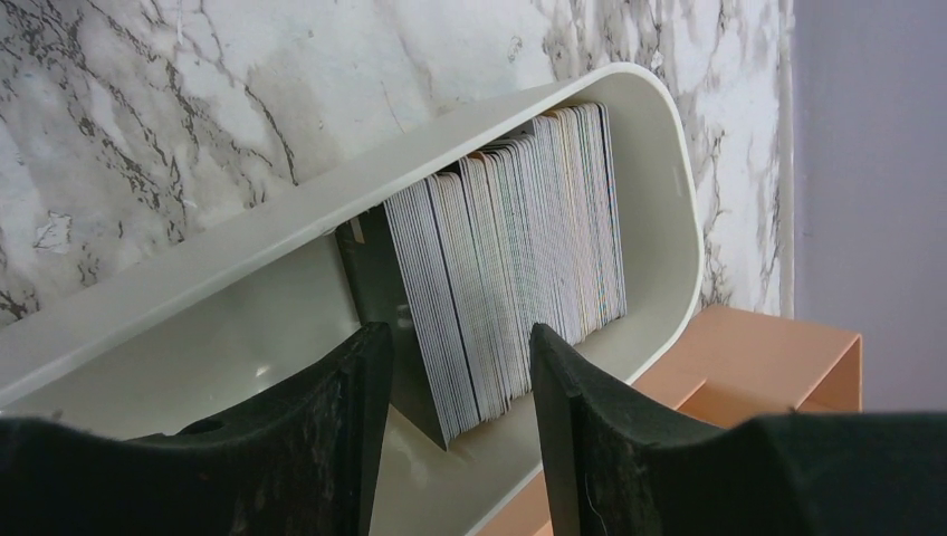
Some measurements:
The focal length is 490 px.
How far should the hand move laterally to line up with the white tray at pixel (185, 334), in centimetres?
Left 8.9 cm
